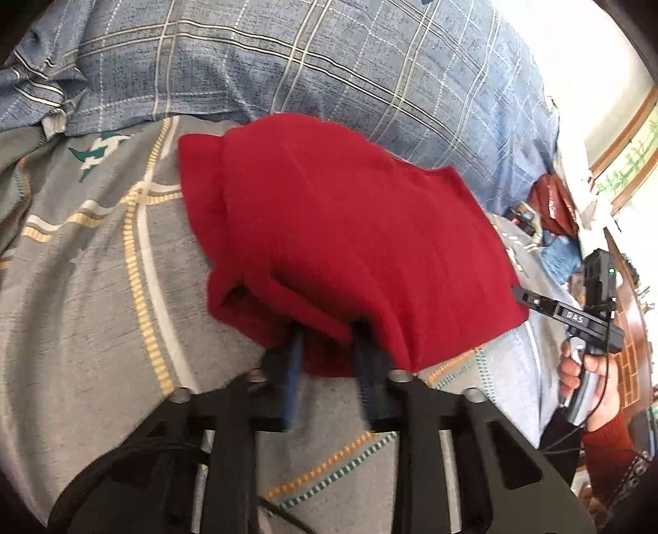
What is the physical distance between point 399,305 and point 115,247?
171 millimetres

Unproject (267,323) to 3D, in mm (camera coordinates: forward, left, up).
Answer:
(123, 29, -27)

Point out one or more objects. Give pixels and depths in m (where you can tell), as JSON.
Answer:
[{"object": "grey bedspread", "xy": [82, 288]}, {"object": "red fleece garment", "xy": [350, 230], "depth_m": 0.142}]

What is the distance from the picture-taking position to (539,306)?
0.720ft

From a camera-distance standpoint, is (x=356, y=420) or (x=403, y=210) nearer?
(x=356, y=420)

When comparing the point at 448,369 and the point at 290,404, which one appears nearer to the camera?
the point at 290,404

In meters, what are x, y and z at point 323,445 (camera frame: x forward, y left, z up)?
(0.108, 0.001, -0.091)

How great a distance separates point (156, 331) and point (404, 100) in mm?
384

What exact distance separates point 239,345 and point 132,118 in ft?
0.878

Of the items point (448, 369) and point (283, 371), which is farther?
point (448, 369)

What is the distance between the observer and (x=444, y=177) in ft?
1.076

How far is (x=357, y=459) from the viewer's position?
110 mm

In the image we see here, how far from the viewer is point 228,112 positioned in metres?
0.231

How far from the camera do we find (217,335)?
0.115 metres

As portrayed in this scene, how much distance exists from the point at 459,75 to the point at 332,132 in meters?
0.319

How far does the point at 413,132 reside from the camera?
0.333 metres

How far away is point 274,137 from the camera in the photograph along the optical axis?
14.9 cm

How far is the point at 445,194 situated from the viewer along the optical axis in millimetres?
292
